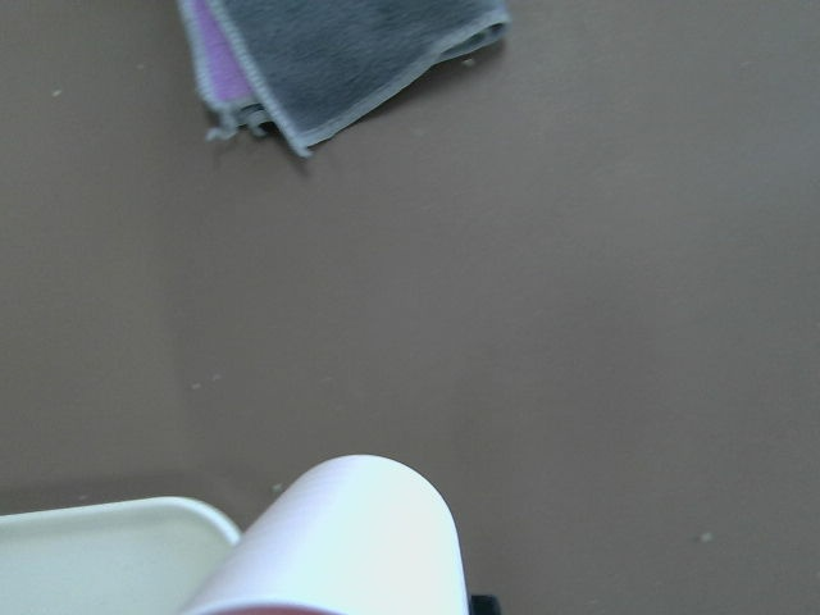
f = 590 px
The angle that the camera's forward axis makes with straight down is 9 deg.
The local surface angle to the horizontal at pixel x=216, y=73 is 4 deg.
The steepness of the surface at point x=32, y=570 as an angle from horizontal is 1 deg.
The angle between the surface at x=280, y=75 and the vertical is 86 deg.
